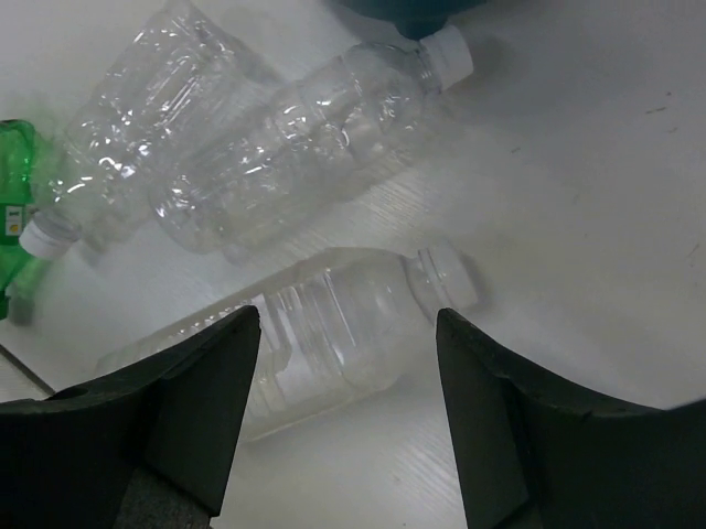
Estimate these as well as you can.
If the larger squarish bottle at column 250, row 186 tows the white cap at column 447, row 50 behind it, which way is the pair heading in the image, left or right? Answer: left
If the photo is revealed on screen with an upward wipe, which of the larger squarish bottle at column 250, row 186 or the white cap at column 447, row 50 shows up first? Answer: the larger squarish bottle
If the robot visits the white cap at column 447, row 50 first and then the larger squarish bottle at column 250, row 186, which way does it travel between them, right or left? Answer: left
Claim one: the white cap at column 447, row 50 is longer than the larger squarish bottle at column 250, row 186. Claim two: the white cap at column 447, row 50 is shorter than the larger squarish bottle at column 250, row 186. Which one can be rejected, claim two or claim one? Answer: claim one
